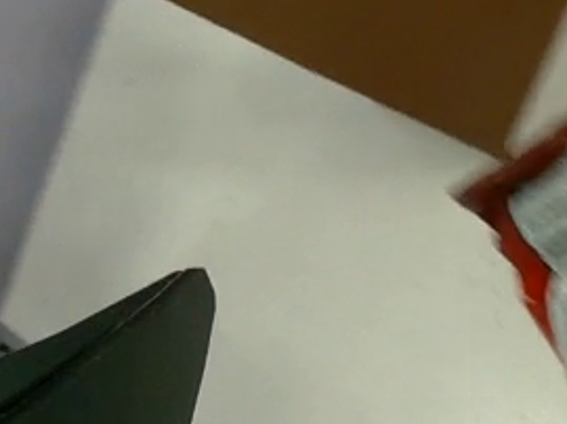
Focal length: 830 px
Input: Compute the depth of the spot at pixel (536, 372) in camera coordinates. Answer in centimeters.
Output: 37.8 centimeters
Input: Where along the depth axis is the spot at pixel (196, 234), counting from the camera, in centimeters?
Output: 60.1 centimeters
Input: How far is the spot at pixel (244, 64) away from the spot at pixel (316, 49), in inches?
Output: 11.0 inches
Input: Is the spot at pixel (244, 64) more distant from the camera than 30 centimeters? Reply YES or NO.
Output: YES
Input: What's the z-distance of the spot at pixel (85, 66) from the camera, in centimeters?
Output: 83.0 centimeters
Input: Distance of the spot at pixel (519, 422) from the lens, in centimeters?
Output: 37.9 centimeters
